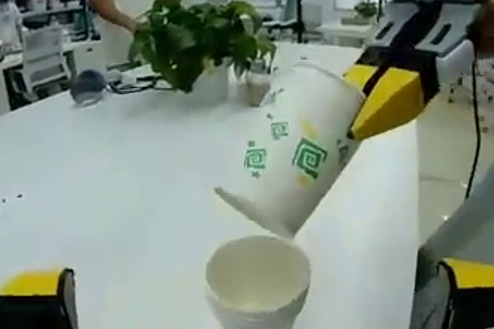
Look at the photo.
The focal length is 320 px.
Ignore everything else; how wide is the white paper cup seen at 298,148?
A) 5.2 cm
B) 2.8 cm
A) 5.2 cm
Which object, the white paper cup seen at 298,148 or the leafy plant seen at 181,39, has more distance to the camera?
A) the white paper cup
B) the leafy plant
B) the leafy plant
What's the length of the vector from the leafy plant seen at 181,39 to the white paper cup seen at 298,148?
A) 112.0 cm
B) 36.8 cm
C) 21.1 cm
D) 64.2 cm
D) 64.2 cm
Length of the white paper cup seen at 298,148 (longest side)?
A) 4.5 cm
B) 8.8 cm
B) 8.8 cm
